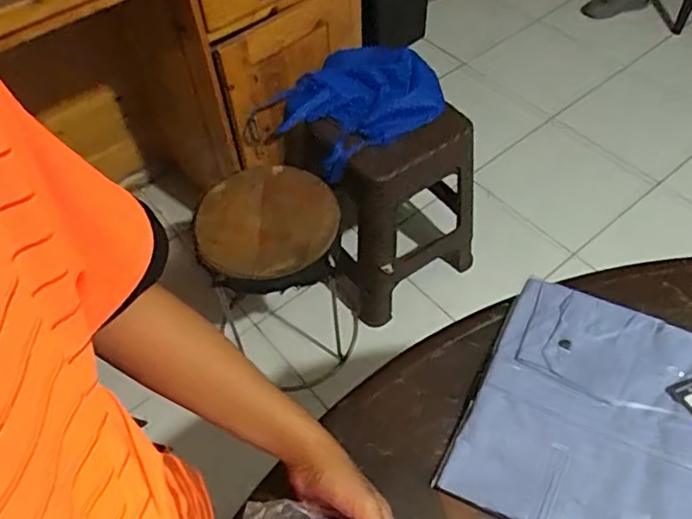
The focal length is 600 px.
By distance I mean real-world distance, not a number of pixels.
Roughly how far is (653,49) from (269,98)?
150.7 centimetres

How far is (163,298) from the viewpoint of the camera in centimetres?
49.4

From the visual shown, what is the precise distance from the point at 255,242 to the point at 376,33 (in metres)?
0.671

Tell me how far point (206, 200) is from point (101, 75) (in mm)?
650

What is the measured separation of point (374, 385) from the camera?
2.142 feet

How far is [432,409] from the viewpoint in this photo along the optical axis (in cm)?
63.9

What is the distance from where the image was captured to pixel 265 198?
1226 millimetres

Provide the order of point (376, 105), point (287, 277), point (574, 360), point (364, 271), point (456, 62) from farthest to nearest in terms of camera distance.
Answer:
point (456, 62)
point (364, 271)
point (376, 105)
point (287, 277)
point (574, 360)

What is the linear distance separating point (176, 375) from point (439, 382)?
0.287 m

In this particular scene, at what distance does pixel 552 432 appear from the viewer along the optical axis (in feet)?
1.940

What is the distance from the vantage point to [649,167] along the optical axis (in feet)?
5.936

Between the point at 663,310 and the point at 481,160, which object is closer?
the point at 663,310

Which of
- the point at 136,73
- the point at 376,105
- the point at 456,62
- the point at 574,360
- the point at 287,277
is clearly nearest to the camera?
the point at 574,360

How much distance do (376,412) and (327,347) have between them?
0.836 meters

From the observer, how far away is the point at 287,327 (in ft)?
4.888

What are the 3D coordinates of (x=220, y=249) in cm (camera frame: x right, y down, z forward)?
(-24.5, -1.9, 116.9)

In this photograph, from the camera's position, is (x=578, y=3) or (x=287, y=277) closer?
(x=287, y=277)

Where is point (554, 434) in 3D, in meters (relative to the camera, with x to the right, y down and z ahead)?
(0.206, 0.172, 0.590)

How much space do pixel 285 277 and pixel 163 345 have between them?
2.044 feet

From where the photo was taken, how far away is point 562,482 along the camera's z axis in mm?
566

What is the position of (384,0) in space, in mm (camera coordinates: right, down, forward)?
(90, -604, 1394)

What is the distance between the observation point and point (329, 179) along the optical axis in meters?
1.247

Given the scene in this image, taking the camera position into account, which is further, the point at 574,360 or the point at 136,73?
the point at 136,73
